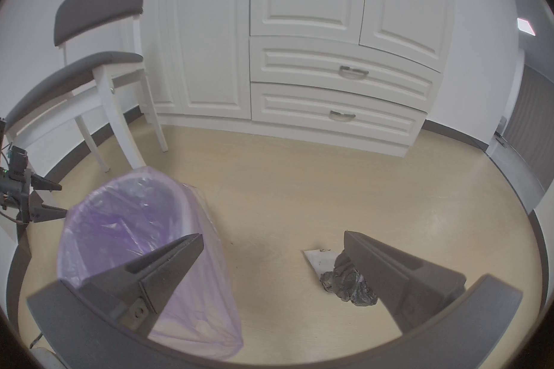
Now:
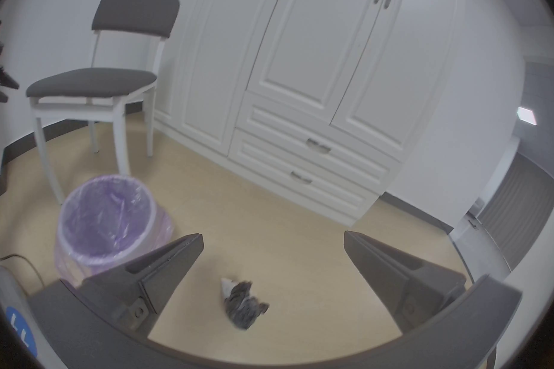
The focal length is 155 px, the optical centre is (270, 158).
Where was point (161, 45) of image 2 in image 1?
[136, 24]
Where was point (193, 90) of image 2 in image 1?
[188, 61]
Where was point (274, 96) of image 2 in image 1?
[286, 30]
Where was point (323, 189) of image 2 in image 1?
[369, 121]
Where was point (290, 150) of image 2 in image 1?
[323, 87]
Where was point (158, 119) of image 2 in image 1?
[162, 113]
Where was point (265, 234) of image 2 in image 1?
[327, 187]
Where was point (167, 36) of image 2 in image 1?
[139, 12]
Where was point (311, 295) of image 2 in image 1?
[400, 239]
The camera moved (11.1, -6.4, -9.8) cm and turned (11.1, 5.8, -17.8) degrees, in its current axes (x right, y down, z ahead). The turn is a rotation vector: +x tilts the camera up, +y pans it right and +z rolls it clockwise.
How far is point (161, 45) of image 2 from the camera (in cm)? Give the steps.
Match in image 1: (136, 24)
Lens distortion: too large to triangulate
Depth ≈ 47.0 cm
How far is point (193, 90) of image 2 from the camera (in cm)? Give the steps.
Match in image 1: (188, 61)
Lens distortion: too large to triangulate
Depth ≈ 73.9 cm
